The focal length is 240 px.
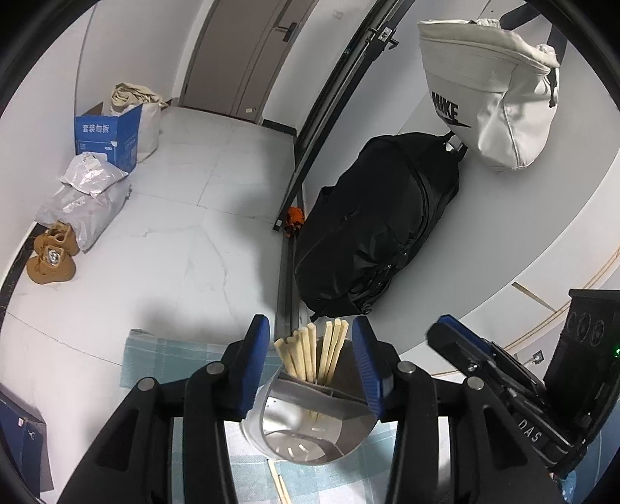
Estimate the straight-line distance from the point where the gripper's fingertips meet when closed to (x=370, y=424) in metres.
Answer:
0.148

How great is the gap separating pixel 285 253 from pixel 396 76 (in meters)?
0.883

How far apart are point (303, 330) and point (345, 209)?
36.2cm

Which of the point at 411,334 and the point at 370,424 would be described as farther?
the point at 411,334

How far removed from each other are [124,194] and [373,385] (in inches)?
45.87

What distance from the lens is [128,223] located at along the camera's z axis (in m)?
0.794

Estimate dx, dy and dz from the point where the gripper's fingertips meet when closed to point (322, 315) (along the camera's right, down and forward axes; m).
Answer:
(0.031, 0.090, 0.450)

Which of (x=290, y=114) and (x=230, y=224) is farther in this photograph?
(x=290, y=114)

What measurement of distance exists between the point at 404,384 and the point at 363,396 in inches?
6.46

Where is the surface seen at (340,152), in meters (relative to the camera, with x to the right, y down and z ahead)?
(0.136, -0.499, 0.983)

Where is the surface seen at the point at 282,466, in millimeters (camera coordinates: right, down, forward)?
(-36, 267, 230)

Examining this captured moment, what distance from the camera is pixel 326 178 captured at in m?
1.088

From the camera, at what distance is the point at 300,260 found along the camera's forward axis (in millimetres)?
616

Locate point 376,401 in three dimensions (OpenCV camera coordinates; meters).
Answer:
(0.022, 0.046, 0.068)

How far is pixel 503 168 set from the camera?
0.792 ft

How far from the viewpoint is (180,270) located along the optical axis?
801 mm

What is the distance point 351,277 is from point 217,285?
22.23 inches

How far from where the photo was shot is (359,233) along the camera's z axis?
1.383 feet

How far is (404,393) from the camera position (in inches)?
2.54

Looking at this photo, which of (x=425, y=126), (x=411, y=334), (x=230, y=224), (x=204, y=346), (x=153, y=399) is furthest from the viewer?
(x=230, y=224)

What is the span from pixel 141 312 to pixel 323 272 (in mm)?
611

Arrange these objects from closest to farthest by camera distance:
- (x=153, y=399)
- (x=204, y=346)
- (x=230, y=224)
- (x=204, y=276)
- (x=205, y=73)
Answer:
(x=153, y=399)
(x=204, y=346)
(x=204, y=276)
(x=230, y=224)
(x=205, y=73)

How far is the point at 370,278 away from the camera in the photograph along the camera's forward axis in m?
0.458

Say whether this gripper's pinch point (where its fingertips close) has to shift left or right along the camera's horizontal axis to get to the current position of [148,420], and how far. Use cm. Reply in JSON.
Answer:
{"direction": "left", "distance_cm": 4.8}

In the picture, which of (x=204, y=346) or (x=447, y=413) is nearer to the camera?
(x=447, y=413)

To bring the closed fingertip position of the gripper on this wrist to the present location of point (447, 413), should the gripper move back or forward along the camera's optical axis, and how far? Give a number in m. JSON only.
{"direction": "back", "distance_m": 0.070}

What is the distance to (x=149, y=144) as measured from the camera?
102.7cm
